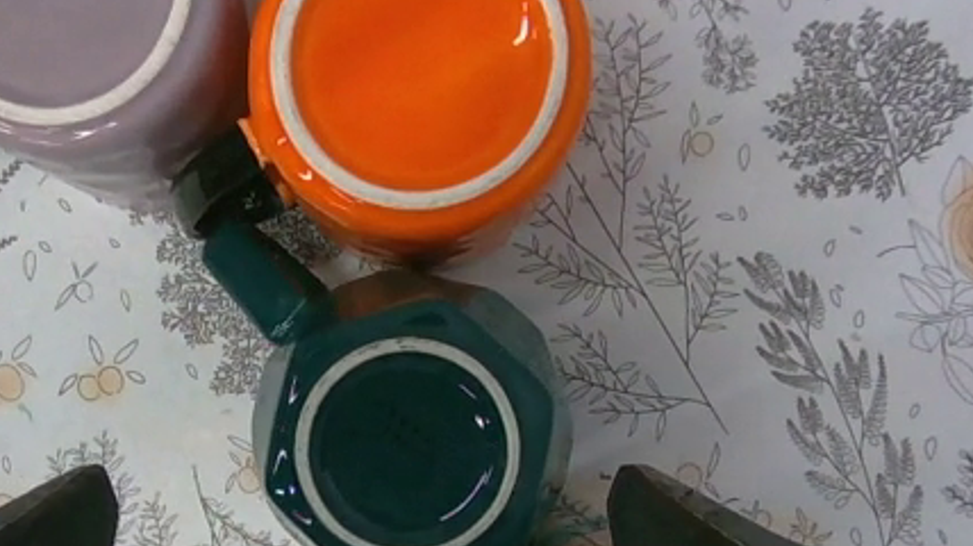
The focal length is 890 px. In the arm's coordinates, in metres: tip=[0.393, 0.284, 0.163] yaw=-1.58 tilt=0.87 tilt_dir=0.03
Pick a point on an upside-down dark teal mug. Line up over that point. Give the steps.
Upside-down dark teal mug: pixel (408, 440)
Where the gripper would land: (366, 468)
Error right in the image: about 0.009 m
Error up in the image: about 0.006 m
Image right, in the arm's axes = (cos(yaw), sin(yaw)) = (cos(-1.58), sin(-1.58)) = (-0.009, -1.000)
Image up, in the arm's axes = (-sin(yaw), cos(yaw)) = (1.000, -0.009)
Move = error right * image right + error up * image up = 0.009 * (-0.009, -1.000) + 0.006 * (1.000, -0.009) = (0.006, -0.009) m
New position = tip + move = (0.393, 0.284) + (0.006, -0.009) = (0.399, 0.275) m
Distance to move = sqrt(0.006^2 + (-0.009)^2) = 0.011 m
Already lined up (within 0.02 m)? 0.011 < 0.02, so yes
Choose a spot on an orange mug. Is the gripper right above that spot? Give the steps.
Orange mug: pixel (417, 62)
Where the gripper would land: (366, 468)
Error right in the image: about 0.011 m
Error up in the image: about 0.093 m
Image right, in the arm's axes = (cos(yaw), sin(yaw)) = (cos(-1.58), sin(-1.58)) = (-0.009, -1.000)
Image up, in the arm's axes = (-sin(yaw), cos(yaw)) = (1.000, -0.009)
Move = error right * image right + error up * image up = 0.011 * (-0.009, -1.000) + 0.093 * (1.000, -0.009) = (0.093, -0.012) m
New position = tip + move = (0.393, 0.284) + (0.093, -0.012) = (0.486, 0.272) m
Distance to move = sqrt(0.093^2 + (-0.012)^2) = 0.094 m
Lined up (within 0.02 m)? 0.094 >= 0.02, so no
